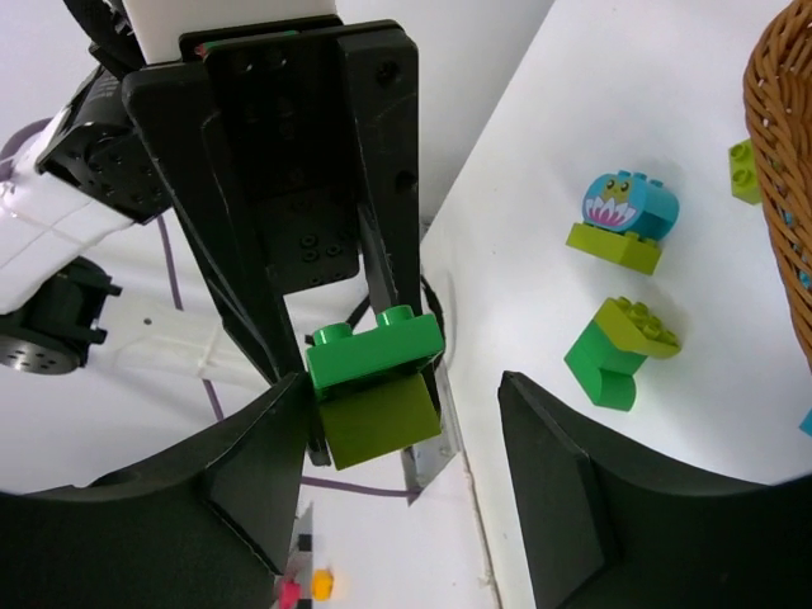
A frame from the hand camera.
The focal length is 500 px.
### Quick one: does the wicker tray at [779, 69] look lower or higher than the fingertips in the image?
higher

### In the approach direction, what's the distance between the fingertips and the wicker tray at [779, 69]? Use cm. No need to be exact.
15 centimeters

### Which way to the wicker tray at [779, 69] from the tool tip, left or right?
right

